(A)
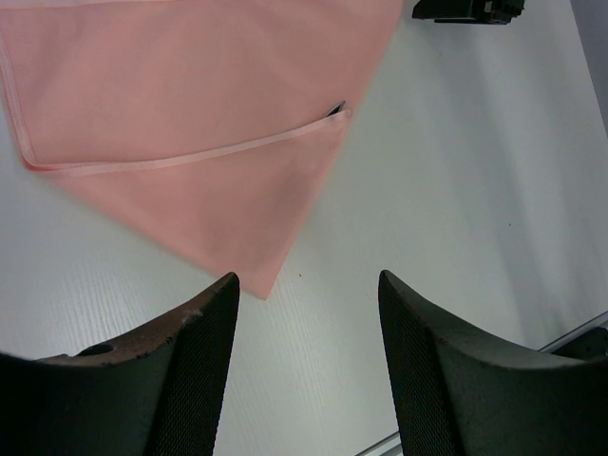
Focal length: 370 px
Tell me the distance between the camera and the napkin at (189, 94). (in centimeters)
about 36.9cm

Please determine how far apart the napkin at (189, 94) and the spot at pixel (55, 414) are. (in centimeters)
about 36.8cm

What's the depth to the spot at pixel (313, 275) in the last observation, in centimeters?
about 40.2cm

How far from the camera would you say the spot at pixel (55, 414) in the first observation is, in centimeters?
about 4.9cm

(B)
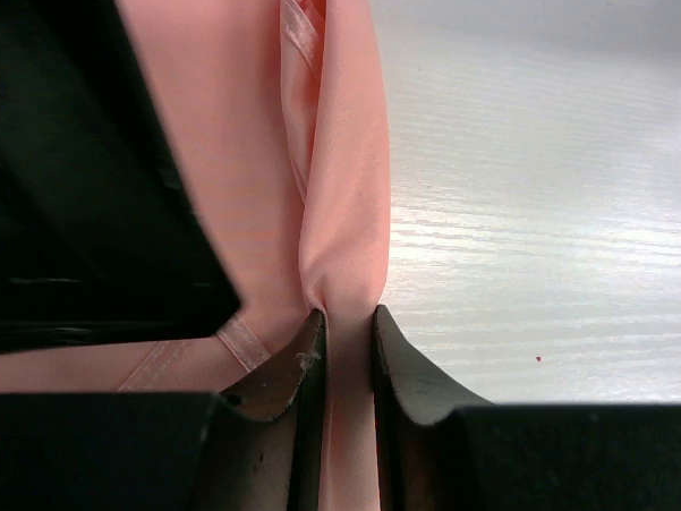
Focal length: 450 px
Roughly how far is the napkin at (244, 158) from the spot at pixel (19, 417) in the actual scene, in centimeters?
about 12.7cm

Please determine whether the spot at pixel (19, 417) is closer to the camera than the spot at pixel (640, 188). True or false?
true

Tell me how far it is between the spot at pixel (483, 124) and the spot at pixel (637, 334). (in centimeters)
about 10.7cm

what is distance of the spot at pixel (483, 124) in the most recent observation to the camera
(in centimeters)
about 17.3cm

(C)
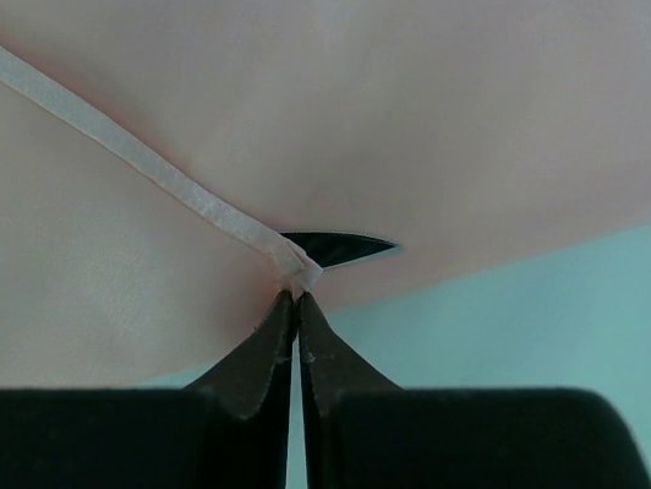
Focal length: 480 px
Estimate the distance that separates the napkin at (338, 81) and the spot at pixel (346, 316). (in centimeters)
about 8.0cm

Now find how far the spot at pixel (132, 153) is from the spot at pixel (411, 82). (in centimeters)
about 9.4cm

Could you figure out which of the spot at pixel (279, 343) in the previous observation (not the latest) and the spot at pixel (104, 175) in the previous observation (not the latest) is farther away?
the spot at pixel (279, 343) in the previous observation (not the latest)

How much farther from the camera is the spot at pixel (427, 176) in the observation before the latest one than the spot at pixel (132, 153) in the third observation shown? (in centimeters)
2.8cm

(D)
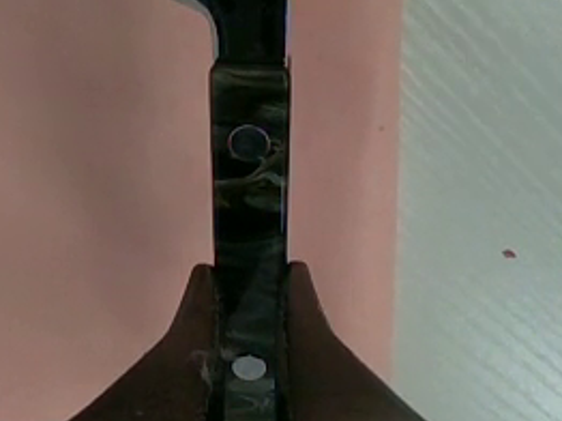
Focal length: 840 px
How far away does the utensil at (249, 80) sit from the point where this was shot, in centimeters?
about 10.8cm

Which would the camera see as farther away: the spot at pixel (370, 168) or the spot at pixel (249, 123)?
the spot at pixel (370, 168)

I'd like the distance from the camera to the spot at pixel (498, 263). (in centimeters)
about 20.6cm

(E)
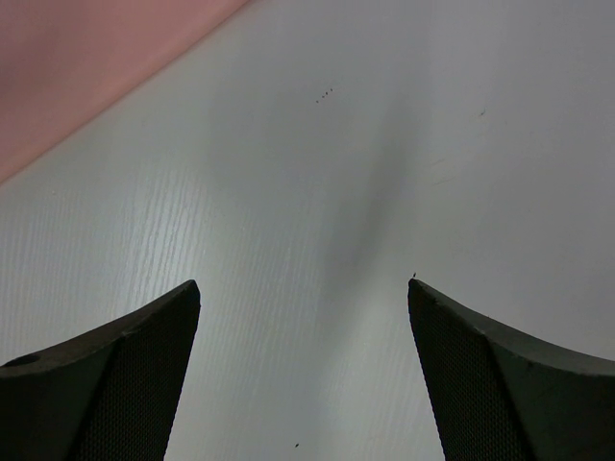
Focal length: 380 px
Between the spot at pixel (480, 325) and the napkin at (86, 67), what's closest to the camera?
the spot at pixel (480, 325)

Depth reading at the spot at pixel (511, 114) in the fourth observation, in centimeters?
about 18.7cm

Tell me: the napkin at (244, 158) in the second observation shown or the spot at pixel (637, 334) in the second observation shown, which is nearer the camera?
the napkin at (244, 158) in the second observation shown

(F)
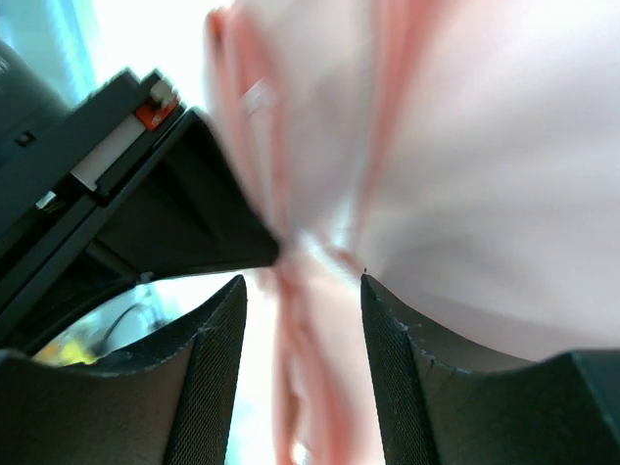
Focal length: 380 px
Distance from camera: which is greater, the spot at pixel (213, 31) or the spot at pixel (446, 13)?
the spot at pixel (213, 31)

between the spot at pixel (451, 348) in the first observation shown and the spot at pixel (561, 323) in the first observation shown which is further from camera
the spot at pixel (561, 323) in the first observation shown

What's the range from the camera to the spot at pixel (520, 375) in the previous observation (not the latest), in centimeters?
about 7.3cm

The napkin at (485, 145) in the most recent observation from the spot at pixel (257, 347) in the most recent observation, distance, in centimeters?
about 18.6cm

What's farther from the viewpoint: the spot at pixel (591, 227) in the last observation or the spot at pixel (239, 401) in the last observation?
the spot at pixel (239, 401) in the last observation

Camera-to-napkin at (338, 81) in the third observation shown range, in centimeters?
about 15.5cm

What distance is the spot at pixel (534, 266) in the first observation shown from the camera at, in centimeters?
about 51.4cm

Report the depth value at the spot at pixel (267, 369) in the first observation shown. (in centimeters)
about 37.7cm

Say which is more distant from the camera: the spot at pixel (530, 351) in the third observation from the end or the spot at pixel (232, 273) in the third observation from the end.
the spot at pixel (530, 351) in the third observation from the end

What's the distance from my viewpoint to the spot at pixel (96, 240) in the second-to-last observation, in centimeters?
about 26.0cm

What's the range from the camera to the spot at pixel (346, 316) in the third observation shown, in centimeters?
about 16.9cm

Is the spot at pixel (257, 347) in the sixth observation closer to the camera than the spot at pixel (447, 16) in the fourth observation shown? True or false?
false

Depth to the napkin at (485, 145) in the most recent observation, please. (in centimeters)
about 10.9cm

